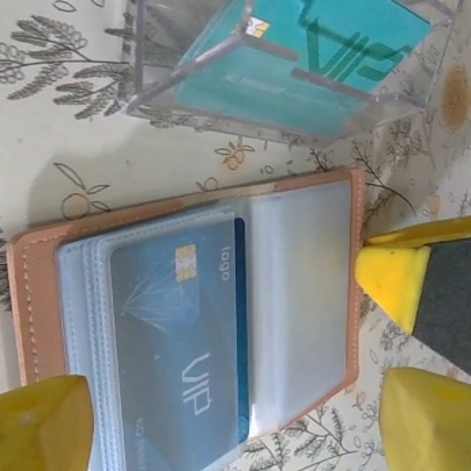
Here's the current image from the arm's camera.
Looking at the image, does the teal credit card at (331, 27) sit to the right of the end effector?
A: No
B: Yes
B
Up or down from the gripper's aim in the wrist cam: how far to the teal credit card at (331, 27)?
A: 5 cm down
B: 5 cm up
B
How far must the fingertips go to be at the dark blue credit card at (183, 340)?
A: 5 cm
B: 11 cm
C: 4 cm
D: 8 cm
D
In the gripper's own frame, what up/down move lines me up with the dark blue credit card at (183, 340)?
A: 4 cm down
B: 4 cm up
A
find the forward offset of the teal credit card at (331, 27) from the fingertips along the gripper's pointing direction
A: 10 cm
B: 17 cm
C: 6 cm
A
